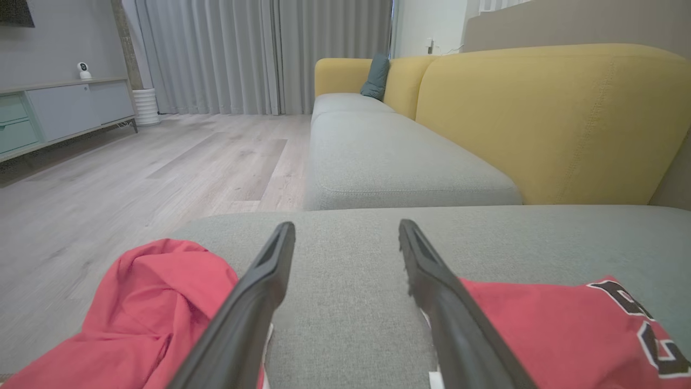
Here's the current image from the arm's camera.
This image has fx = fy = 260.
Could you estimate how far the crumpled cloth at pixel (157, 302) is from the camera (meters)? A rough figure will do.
0.23 meters.

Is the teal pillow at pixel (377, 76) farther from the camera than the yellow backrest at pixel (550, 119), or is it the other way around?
The teal pillow.

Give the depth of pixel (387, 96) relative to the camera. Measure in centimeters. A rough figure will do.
220 centimeters.

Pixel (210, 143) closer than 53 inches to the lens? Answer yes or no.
No.

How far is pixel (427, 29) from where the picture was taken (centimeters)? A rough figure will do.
220 centimeters.

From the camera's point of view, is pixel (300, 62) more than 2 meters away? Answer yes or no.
Yes.

